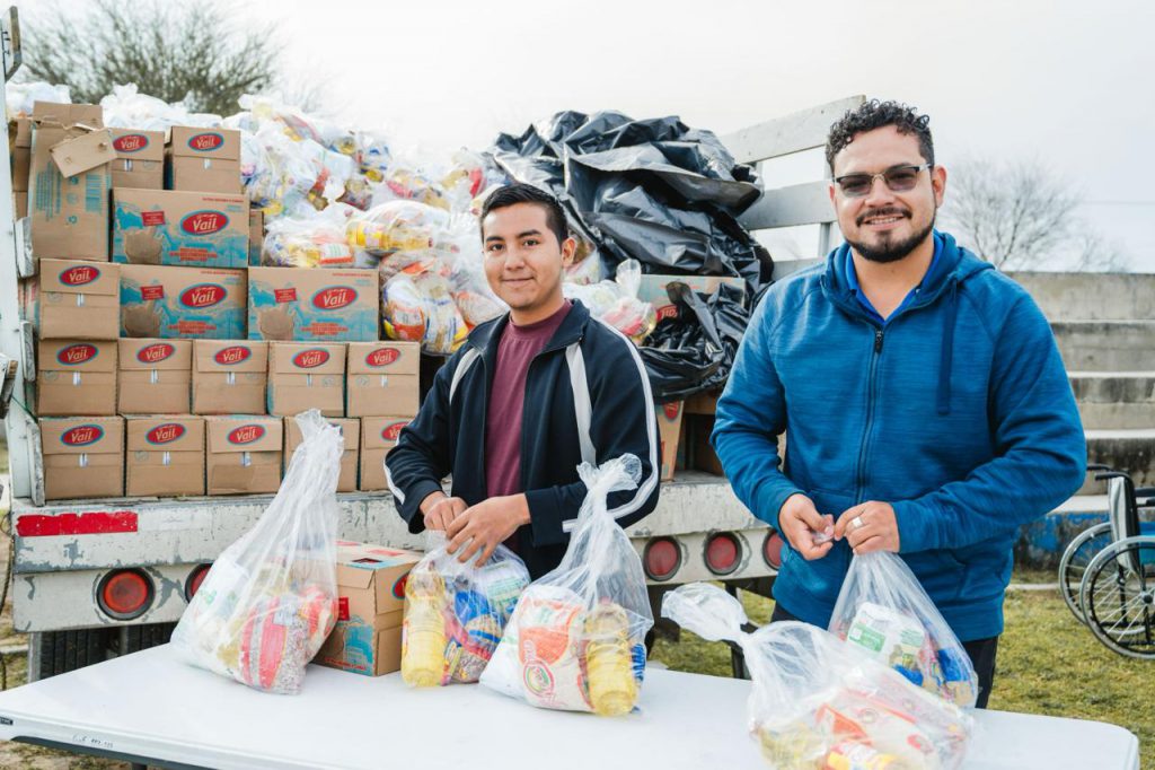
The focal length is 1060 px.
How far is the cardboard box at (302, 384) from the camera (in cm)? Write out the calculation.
Edges: (267, 380), (345, 380)
Physical span: about 24.5 cm
Apparent span = 345 - 267 = 78 px
Depth = focal length * physical span / apparent span = 1060 * 24.5 / 78 = 332.9 cm
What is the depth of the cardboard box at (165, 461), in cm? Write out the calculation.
Edges: (165, 415), (165, 497)
Physical span: about 23.9 cm
Apparent span = 497 - 415 = 82 px
Depth = focal length * physical span / apparent span = 1060 * 23.9 / 82 = 309.0 cm
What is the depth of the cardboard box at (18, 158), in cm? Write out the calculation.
Edges: (20, 115), (20, 192)
Physical span: about 24.0 cm
Apparent span = 192 - 115 = 77 px
Depth = focal length * physical span / apparent span = 1060 * 24.0 / 77 = 330.4 cm
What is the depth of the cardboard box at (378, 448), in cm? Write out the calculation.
Edges: (381, 416), (381, 491)
Physical span: about 23.6 cm
Apparent span = 491 - 416 = 75 px
Depth = focal length * physical span / apparent span = 1060 * 23.6 / 75 = 333.5 cm
